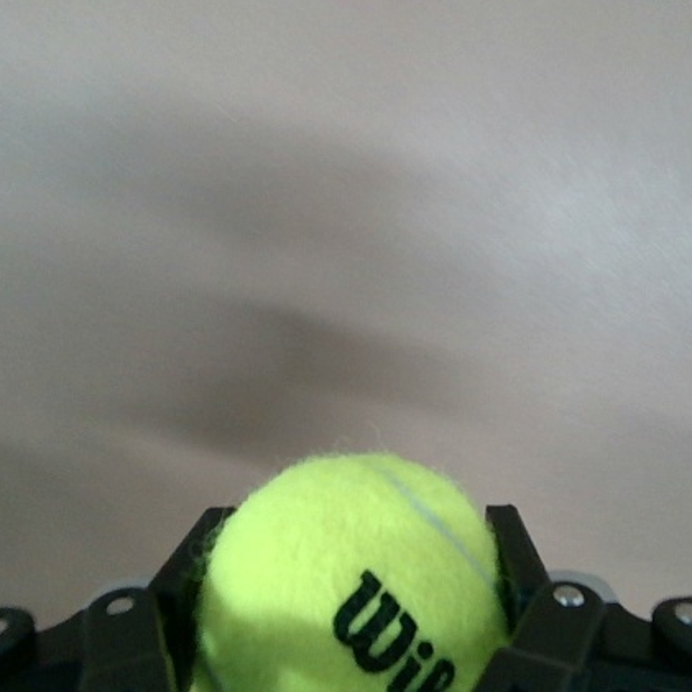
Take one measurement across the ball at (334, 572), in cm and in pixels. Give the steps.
Physical size ≈ 5.6 cm
Edges: (206, 572), (497, 572)
Apparent size = 497 − 206 = 291 px
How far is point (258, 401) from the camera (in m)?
0.29
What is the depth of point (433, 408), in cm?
28.5
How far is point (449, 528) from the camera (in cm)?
12.5
